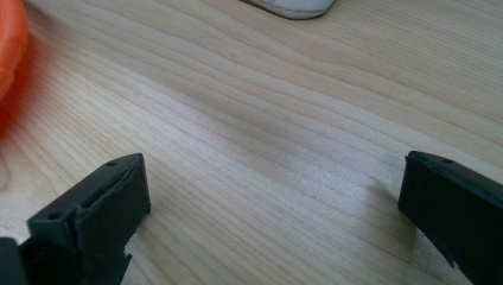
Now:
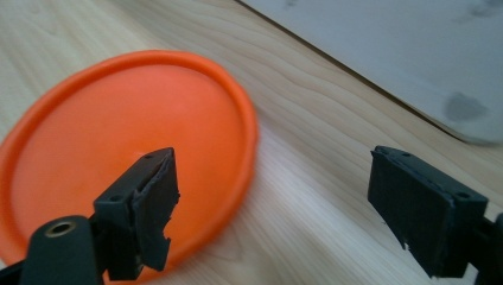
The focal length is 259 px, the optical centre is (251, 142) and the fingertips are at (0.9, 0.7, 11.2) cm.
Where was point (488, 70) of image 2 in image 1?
out of view
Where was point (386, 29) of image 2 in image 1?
out of view
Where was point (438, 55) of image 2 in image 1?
out of view
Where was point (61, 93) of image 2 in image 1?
out of view
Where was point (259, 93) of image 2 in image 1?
[60, 3]
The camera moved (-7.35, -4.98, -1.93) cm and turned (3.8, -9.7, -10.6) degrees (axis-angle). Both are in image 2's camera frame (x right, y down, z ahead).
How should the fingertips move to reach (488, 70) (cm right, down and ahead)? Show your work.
Same point in image 1: out of view, so can't triangulate
Depth by eye ≈ 12.3 cm
Right of the camera = (x - centre x) * depth / focal length = (488 - 251) * 12.3 / 259 = 11.3 cm
Down from the camera = (y - centre y) * depth / focal length = (70 - 142) * 12.3 / 259 = -3.4 cm
From the fingertips = (right, down, depth) - fingertips = (11.3, -3.4, 12.3) - (0.9, 0.7, 11.2) = (10.4, -4.1, 1.1) cm
Between the fingers? no
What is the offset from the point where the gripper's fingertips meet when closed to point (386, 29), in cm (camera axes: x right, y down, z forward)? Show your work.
Same point in image 1: out of view, so can't triangulate
Depth by eye ≈ 14.7 cm
Right of the camera ≈ 7.8 cm
Down from the camera ≈ -6.5 cm
From the fingertips = (right, down, depth) - fingertips = (7.8, -6.5, 14.7) - (0.9, 0.7, 11.2) = (6.9, -7.2, 3.5) cm
Between the fingers? no
